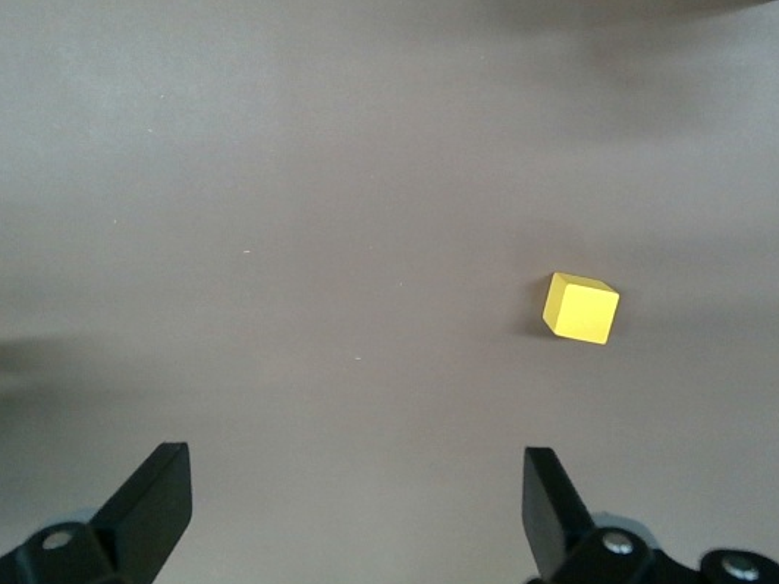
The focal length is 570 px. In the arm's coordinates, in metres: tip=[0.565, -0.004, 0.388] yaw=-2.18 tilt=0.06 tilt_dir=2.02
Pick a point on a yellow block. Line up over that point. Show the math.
Yellow block: pixel (580, 303)
Going straight down, the gripper lands at: (396, 248)
Gap right in the picture ≈ 0.166 m
Gap up in the picture ≈ -0.044 m
Picture right, in the arm's axes = (cos(yaw), sin(yaw)) = (cos(-2.18), sin(-2.18)) = (-0.572, -0.820)
Picture up, in the arm's axes = (-sin(yaw), cos(yaw)) = (0.820, -0.572)
Move = gap right * picture right + gap up * picture up = 0.166 * (-0.572, -0.820) + (-0.044) * (0.820, -0.572) = (-0.131, -0.111) m
Goal = tip + move = (0.565, -0.004) + (-0.131, -0.111) = (0.434, -0.115) m
Length of the move = sqrt((-0.131)^2 + (-0.111)^2) = 0.172 m
Lined up before the move (within 0.02 m)? 0.172 >= 0.02, so no
